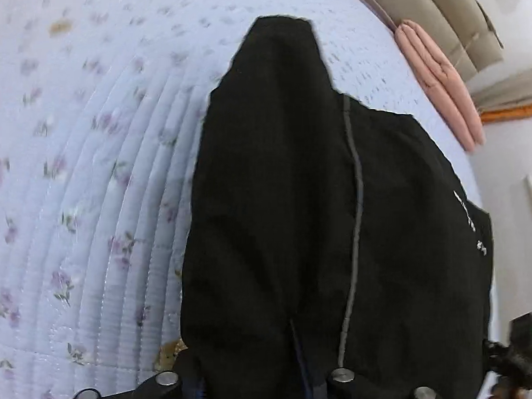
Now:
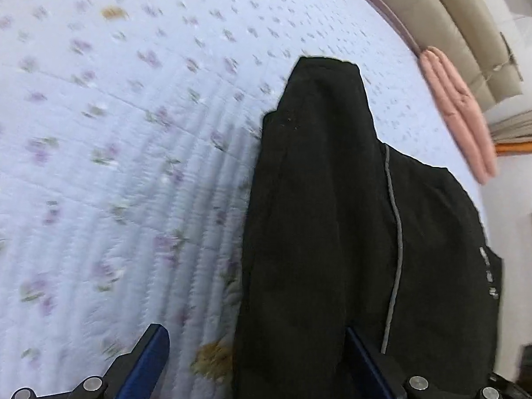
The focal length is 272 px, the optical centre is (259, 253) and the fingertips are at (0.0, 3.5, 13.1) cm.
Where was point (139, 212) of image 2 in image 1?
[90, 219]
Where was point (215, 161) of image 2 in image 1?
[163, 158]
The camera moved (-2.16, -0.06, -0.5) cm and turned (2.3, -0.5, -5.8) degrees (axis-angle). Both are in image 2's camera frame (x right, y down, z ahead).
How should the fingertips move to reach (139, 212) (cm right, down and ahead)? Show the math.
Match in image 1: (90, 219)
Lens distortion: too large to triangulate
Depth ≈ 11.5 cm
Right of the camera ≈ -5.5 cm
Down from the camera ≈ -1.9 cm
Offset = (right, down, depth) - fingertips = (-5.5, -1.9, 11.5) - (0.0, 3.5, 13.1) = (-5.5, -5.4, -1.6) cm
Between the fingers? no
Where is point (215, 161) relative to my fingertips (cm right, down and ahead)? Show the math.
Match in image 1: (163, 158)
Lens distortion: too large to triangulate
Depth ≈ 14.5 cm
Right of the camera ≈ -2.5 cm
Down from the camera ≈ -5.2 cm
Offset = (right, down, depth) - fingertips = (-2.5, -5.2, 14.5) - (0.0, 3.5, 13.1) = (-2.5, -8.7, 1.4) cm
Between the fingers? no
